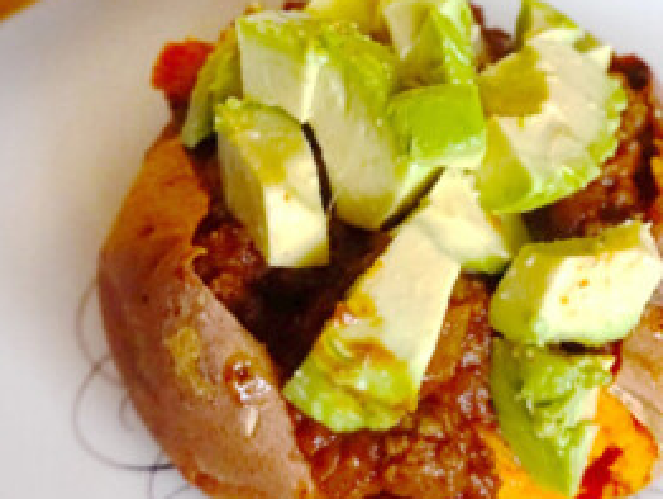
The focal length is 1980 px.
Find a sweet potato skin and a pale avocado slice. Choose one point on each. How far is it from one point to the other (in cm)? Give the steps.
Sweet potato skin: pixel (251, 411), depth ≈ 36.4 cm
Pale avocado slice: pixel (378, 338), depth ≈ 35.8 cm
Offset across the image ≈ 2.7 cm
Depth offset = 36.4 - 35.8 = 0.6 cm
Straight-line distance = √(offset across the image² + depth offset²) = √(2.7² + 0.6²) = 2.8 cm
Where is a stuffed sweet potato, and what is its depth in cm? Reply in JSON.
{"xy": [413, 267], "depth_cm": 36.3}
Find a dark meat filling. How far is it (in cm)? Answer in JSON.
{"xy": [464, 333], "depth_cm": 36.9}
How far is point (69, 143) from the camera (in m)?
0.448
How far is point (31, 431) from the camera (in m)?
0.387
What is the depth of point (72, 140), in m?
0.448
